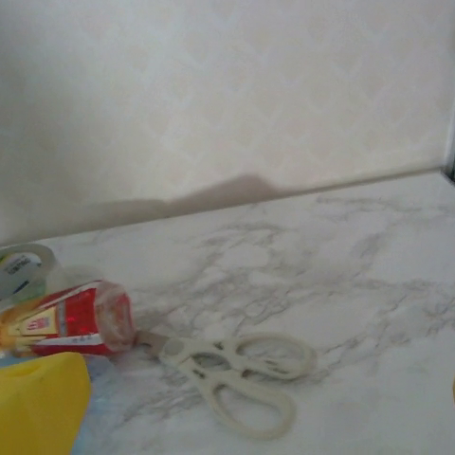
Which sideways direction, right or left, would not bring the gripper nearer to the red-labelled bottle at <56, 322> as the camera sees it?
right

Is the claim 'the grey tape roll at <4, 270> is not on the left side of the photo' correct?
no

